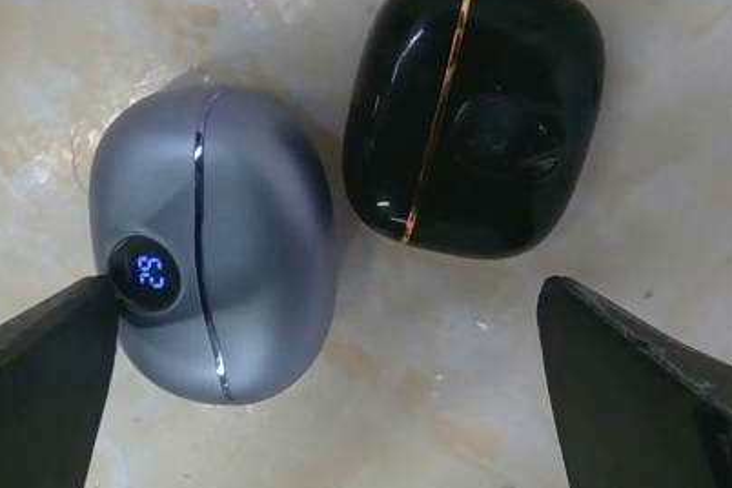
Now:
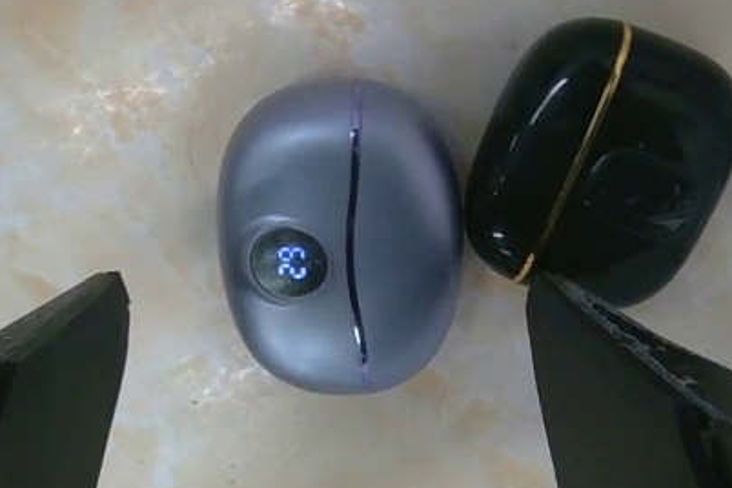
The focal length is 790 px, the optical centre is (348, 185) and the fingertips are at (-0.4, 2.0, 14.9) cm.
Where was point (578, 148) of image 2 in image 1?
[437, 99]
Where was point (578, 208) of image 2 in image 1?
[448, 162]
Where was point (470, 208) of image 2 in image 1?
[348, 180]
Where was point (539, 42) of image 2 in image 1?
[388, 0]
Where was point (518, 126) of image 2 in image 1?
[378, 87]
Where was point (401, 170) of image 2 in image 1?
[253, 164]
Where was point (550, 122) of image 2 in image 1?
[410, 78]
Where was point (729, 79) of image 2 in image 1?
[581, 6]
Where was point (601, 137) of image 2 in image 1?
[458, 84]
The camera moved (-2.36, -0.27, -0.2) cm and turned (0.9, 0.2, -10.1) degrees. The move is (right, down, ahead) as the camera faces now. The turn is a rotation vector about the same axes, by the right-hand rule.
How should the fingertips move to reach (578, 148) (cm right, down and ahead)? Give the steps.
Same point in image 1: (437, 99)
Lens distortion: small
Without the rotation = (437, 99) rotated by (-0.9, -0.2, 10.1) degrees = (447, 128)
Parallax in x = 447 - 578 = -131 px
Pixels from centre = 447 - 348 = 99 px
Depth = (focal length × move right - pixels from centre × move ahead) / parallax = (790 × (-2.36) - 99 × (-0.2)) / (-131) = (-1864.4 - (-19.8)) / (-131) = -1844.6 / (-131) = 14.1 cm
Right of the camera = (x - centre x) × depth / focal length = (578 - 348) × 14.1 / 790 = 4.1 cm
Down from the camera = (y - centre y) × depth / focal length = (148 - 185) × 14.1 / 790 = -0.7 cm
From the fingertips = (right, down, depth) - fingertips = (4.1, -0.7, 14.1) - (-0.4, 2.0, 14.9) = (4.5, -2.7, -0.8) cm
Between the fingers? no
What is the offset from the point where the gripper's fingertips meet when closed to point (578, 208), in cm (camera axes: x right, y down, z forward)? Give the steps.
Same point in image 1: (448, 162)
Lens distortion: small
Without the rotation = (448, 162) rotated by (-0.9, -0.2, 10.1) degrees = (447, 192)
Parallax in x = 447 - 578 = -131 px
Pixels from centre = 447 - 348 = 99 px
Depth = (focal length × move right - pixels from centre × move ahead) / parallax = (790 × (-2.36) - 99 × (-0.2)) / (-131) = (-1864.4 - (-19.8)) / (-131) = -1844.6 / (-131) = 14.1 cm
Right of the camera = (x - centre x) × depth / focal length = (578 - 348) × 14.1 / 790 = 4.1 cm
Down from the camera = (y - centre y) × depth / focal length = (208 - 185) × 14.1 / 790 = 0.4 cm
From the fingertips = (right, down, depth) - fingertips = (4.1, 0.4, 14.1) - (-0.4, 2.0, 14.9) = (4.5, -1.6, -0.8) cm
Between the fingers? maybe
